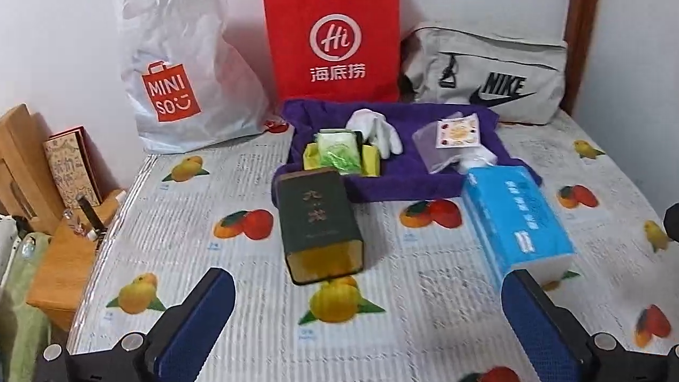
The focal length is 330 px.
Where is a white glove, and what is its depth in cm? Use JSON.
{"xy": [372, 124], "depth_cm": 47.8}
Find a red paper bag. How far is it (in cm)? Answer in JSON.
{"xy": [333, 22], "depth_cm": 50.2}
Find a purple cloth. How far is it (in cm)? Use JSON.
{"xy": [405, 180], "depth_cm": 42.7}
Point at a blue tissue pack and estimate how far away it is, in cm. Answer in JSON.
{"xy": [518, 228], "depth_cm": 32.9}
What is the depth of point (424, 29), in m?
0.558
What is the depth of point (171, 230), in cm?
39.6
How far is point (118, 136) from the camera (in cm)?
64.8
